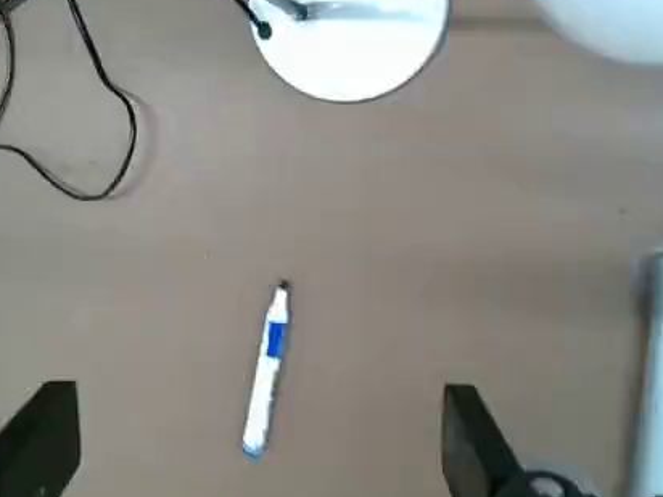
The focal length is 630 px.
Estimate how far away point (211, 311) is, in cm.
47.5
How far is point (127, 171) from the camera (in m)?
0.48
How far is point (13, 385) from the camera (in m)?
0.50
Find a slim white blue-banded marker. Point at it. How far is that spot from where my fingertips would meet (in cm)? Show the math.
Where the fingertips would meet: at (264, 393), depth ≈ 15.6 cm
Slim white blue-banded marker: at (274, 330), depth ≈ 45.8 cm
Forward = object depth - fingertip depth = 45.8 - 15.6 = 30.2 cm
Right of the fingertips ≈ -0.8 cm
Down from the fingertips ≈ 5.2 cm
Straight-line distance = √(forward² + right² + down²) = √(30.2² + (-0.8)² + 5.2²) = 30.7 cm
